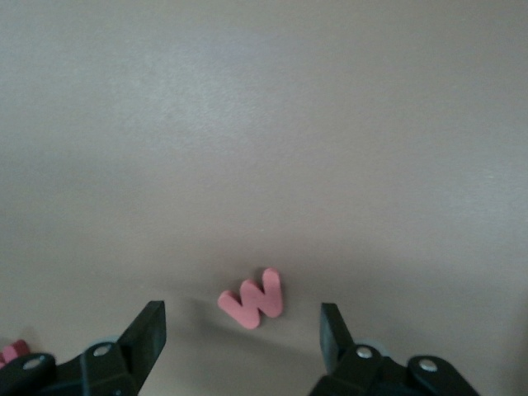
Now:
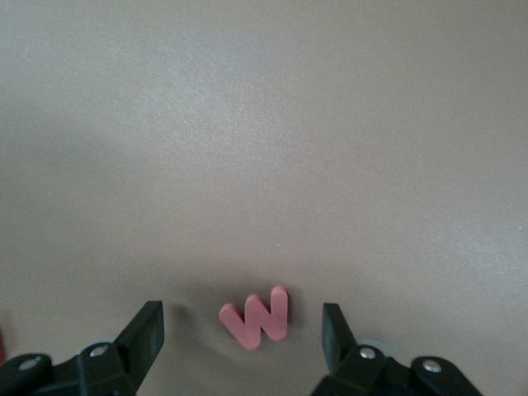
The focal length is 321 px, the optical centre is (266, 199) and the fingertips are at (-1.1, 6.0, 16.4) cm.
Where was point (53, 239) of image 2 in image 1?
[56, 258]
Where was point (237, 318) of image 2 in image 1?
[235, 303]
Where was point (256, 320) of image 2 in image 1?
[253, 302]
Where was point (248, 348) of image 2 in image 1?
[249, 328]
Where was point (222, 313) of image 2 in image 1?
[220, 301]
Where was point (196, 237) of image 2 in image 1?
[187, 234]
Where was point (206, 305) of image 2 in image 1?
[206, 294]
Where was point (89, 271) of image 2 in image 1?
[94, 282]
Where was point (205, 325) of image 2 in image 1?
[206, 311]
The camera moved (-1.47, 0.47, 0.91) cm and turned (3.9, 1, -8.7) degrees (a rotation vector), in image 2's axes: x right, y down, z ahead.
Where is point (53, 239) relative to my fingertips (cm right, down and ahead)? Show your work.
Match in image 1: (56, 258)
Lens distortion: small
Corrected for the turn = (56, 258) rotated by (-3.9, -1, 8.7) degrees = (37, 248)
Disparity in x = 37 - 53 = -16 px
Pixels from centre = 37 - 266 = -229 px
Depth = (focal length · move right - pixels from centre · move ahead) / disparity = (321 · (-1.47) - (-229) · 0.91) / (-16) = (-471.87 - (-208.39)) / (-16) = -263.48 / (-16) = 16.5 cm
Right of the camera ≈ -11.1 cm
Down from the camera ≈ 2.1 cm
From the fingertips = (right, down, depth) - fingertips = (-11.1, 2.1, 16.5) - (-1.1, 6.0, 16.4) = (-10.0, -3.9, 0.1) cm
Is that point where the fingertips would close? no
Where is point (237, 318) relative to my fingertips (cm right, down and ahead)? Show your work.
Match in image 1: (235, 303)
Lens distortion: small
Corrected for the turn = (235, 303) rotated by (-3.9, -1, 8.7) degrees = (211, 321)
Disparity in x = 211 - 237 = -26 px
Pixels from centre = 211 - 266 = -55 px
Depth = (focal length · move right - pixels from centre · move ahead) / disparity = (321 · (-1.47) - (-55) · 0.91) / (-26) = (-471.87 - (-50.05)) / (-26) = -421.82 / (-26) = 16.2 cm
Right of the camera = (x - centre x) · depth / focal length = (237 - 266) · 16.2 / 321 = -1.5 cm
Down from the camera = (y - centre y) · depth / focal length = (318 - 199) · 16.2 / 321 = 6.0 cm
From the fingertips = (right, down, depth) - fingertips = (-1.5, 6.0, 16.2) - (-1.1, 6.0, 16.4) = (-0.4, 0.0, -0.2) cm
Is that point where the fingertips would close? yes
